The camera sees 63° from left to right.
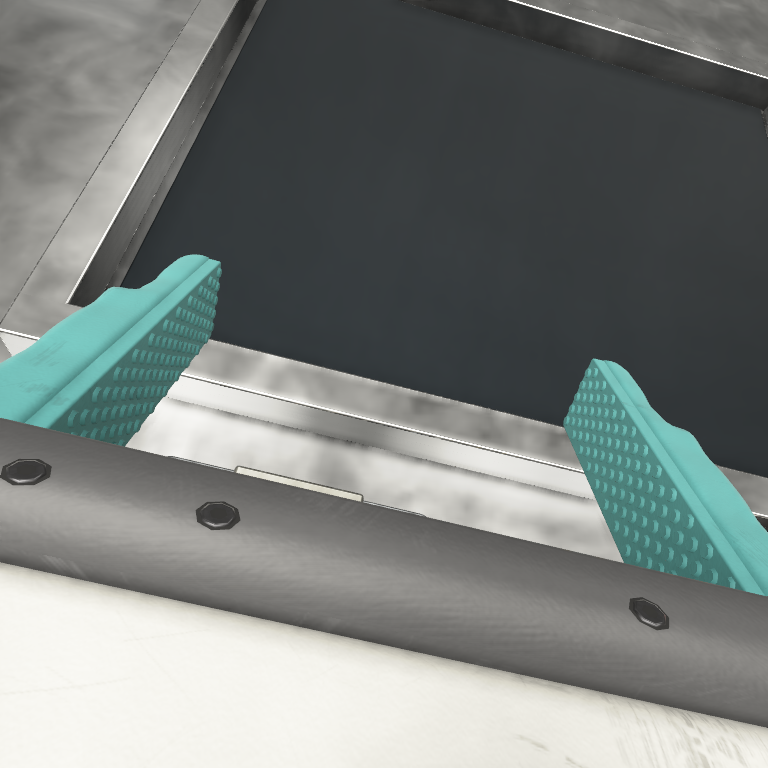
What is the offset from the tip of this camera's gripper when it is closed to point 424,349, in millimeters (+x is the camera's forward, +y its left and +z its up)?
(253, -24, 13)

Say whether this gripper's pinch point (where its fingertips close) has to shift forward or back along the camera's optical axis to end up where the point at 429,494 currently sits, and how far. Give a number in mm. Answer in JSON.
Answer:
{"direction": "forward", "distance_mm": 208}

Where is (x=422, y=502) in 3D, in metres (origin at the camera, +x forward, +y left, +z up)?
(0.390, -0.024, -0.074)

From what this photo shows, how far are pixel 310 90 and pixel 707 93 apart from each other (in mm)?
443

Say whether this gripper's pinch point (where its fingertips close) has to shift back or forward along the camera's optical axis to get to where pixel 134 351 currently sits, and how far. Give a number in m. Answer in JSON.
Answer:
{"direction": "back", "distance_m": 0.064}

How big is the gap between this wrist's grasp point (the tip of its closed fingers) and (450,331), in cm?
27.0

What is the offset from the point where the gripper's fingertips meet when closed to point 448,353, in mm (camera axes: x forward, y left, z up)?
(255, -41, 11)

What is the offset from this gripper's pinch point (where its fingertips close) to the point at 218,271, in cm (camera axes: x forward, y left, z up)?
(-1.2, 5.1, 2.0)

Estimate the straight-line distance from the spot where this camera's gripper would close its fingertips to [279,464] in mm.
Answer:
219

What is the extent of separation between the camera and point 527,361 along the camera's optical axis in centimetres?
45.0

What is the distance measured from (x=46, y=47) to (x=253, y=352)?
36.9cm

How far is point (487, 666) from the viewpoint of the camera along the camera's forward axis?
0.062m

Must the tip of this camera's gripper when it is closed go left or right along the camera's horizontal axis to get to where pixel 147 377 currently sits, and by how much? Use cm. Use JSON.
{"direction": "left", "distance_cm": 5.5}

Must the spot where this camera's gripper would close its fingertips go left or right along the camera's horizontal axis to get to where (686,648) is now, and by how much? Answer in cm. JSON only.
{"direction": "right", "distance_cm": 2.8}

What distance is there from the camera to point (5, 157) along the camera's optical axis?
0.461m

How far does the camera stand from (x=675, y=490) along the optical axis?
126mm

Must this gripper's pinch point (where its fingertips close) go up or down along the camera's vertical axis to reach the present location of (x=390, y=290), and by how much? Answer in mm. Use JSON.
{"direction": "up", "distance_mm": 58}

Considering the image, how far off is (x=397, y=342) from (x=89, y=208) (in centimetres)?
22.3

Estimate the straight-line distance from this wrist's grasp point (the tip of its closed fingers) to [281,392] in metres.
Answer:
0.196

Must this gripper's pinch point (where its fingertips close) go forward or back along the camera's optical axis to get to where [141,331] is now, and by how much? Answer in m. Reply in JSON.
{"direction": "back", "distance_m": 0.060}
